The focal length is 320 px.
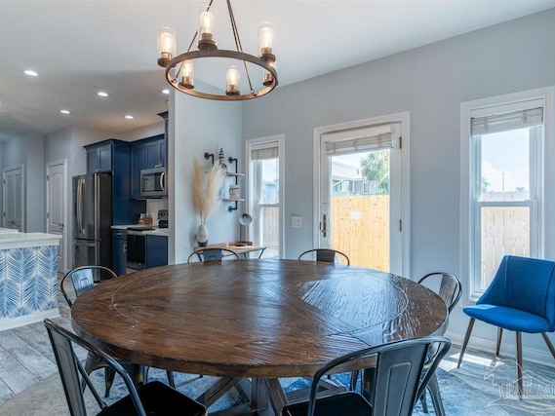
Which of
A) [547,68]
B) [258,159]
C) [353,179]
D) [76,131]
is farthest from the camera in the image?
[76,131]

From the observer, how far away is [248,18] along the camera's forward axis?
257cm

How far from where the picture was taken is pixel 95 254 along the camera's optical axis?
5002 mm

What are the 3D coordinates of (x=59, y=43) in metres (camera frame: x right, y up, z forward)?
(-1.97, 1.49, 2.87)

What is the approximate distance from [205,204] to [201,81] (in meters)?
1.48

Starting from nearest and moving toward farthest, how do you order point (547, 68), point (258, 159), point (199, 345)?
point (199, 345) → point (547, 68) → point (258, 159)

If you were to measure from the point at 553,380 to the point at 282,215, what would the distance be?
276cm

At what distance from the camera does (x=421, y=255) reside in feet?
10.3

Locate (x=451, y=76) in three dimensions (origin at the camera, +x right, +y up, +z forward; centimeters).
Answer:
(156, 119, 299)

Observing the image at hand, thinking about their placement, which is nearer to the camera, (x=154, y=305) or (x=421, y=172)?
(x=154, y=305)

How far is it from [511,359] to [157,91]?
4549mm

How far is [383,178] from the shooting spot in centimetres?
339

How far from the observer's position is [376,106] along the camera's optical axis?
3398 millimetres

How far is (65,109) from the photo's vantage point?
477cm

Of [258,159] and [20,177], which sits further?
[20,177]

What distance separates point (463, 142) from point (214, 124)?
2.71 metres

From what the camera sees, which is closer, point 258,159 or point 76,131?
point 258,159

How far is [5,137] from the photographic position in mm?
6650

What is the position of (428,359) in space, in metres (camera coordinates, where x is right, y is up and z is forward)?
(0.73, -0.74, 1.61)

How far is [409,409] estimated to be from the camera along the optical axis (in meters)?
1.05

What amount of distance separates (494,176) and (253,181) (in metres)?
2.66

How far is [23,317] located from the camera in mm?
3298

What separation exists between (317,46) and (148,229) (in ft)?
11.0
